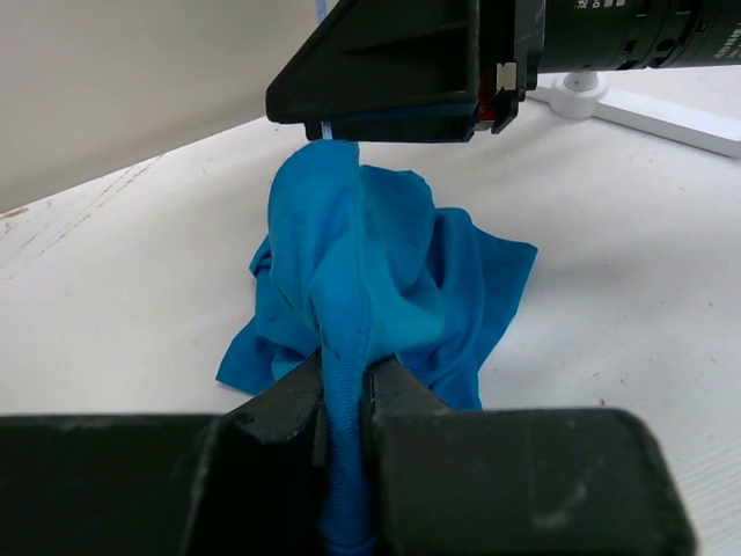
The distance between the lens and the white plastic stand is 49.1 cm.
